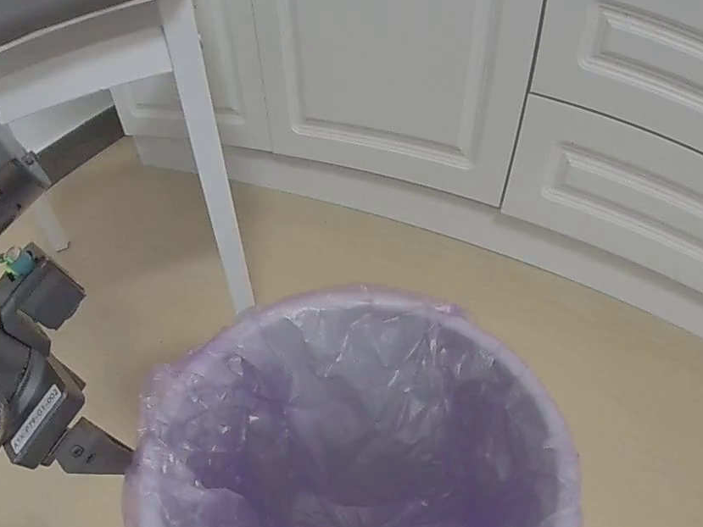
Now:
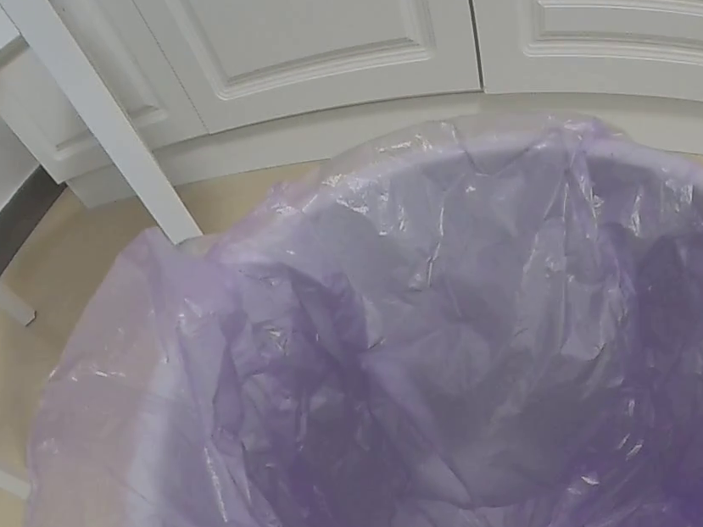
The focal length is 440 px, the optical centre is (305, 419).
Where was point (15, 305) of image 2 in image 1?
[53, 227]
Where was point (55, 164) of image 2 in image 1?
[130, 118]
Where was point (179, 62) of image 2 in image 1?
[271, 86]
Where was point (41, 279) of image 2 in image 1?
[82, 213]
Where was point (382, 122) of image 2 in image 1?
[413, 201]
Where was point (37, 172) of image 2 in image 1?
[108, 112]
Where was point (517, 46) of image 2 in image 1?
[539, 186]
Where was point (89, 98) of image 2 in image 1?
[202, 134]
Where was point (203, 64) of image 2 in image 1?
[290, 97]
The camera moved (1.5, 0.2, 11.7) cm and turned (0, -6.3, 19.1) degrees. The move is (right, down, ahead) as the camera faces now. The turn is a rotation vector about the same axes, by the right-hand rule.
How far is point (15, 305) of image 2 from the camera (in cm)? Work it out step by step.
Match in image 1: (53, 227)
Lens distortion: too large to triangulate
Estimated depth ≈ 66.1 cm
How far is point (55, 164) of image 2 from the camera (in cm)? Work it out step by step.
Match in image 1: (130, 118)
Lens distortion: too large to triangulate
Estimated depth ≈ 71.0 cm
